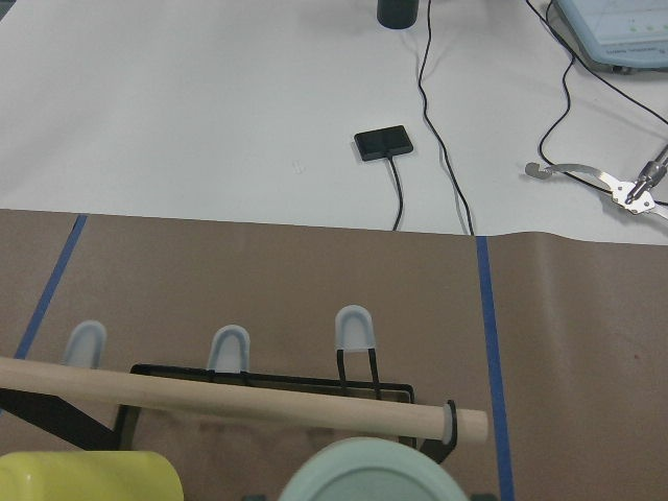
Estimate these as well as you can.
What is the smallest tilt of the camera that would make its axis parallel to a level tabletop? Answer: 57 deg
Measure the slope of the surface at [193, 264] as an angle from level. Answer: 0 deg
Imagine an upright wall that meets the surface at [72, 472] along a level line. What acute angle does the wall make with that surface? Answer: 25 deg
